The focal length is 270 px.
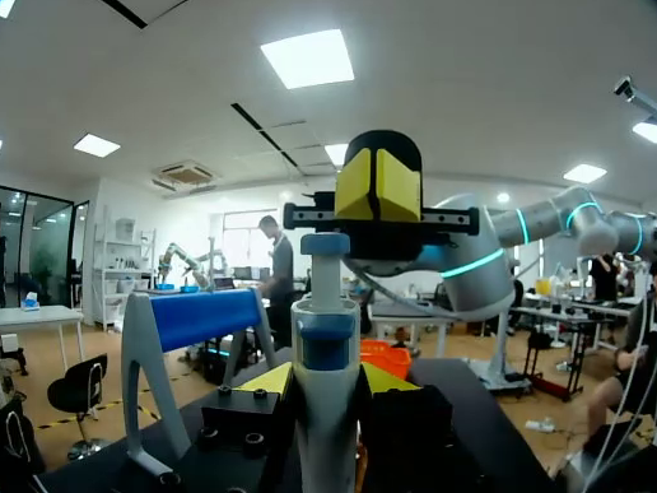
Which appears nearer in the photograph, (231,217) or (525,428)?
(525,428)

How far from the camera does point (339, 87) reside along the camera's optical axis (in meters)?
2.091

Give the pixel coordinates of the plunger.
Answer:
(326, 246)

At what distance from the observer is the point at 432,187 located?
14.087 feet

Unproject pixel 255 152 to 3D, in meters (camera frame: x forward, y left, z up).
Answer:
(3.390, 0.972, 1.275)

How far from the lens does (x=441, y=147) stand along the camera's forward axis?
10.099 ft

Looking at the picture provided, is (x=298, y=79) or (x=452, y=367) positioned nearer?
(x=452, y=367)

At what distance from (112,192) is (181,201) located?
70.65 inches

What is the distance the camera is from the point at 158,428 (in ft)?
1.139

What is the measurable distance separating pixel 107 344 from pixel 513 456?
12.944ft

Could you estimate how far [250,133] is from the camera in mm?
2861

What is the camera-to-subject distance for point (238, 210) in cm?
623.8

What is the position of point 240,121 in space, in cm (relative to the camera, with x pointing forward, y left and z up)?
(259.0, 94.1, 135.9)

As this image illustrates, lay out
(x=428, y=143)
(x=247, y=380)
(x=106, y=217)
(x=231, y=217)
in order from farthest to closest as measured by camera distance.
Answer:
(x=231, y=217)
(x=106, y=217)
(x=428, y=143)
(x=247, y=380)

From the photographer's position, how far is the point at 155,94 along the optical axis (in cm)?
185.1

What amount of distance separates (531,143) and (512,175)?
1141mm

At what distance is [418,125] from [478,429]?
9.487ft

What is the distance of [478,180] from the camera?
3755 millimetres
